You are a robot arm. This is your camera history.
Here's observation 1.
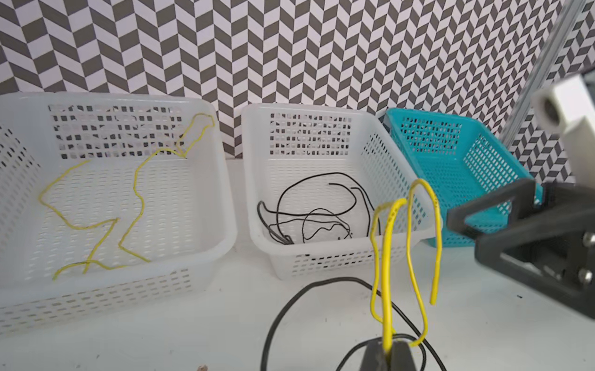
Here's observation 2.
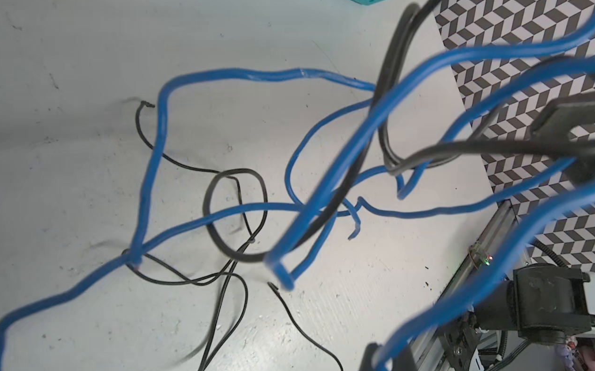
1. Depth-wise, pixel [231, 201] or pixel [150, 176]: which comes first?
pixel [150, 176]
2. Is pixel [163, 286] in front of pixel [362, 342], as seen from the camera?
yes
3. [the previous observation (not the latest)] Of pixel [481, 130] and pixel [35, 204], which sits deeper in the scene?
pixel [481, 130]
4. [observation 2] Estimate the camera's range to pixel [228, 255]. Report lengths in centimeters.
24.3 centimeters
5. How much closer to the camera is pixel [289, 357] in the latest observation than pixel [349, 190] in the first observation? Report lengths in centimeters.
36.7 centimeters
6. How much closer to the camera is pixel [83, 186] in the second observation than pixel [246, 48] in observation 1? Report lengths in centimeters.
38.6 centimeters
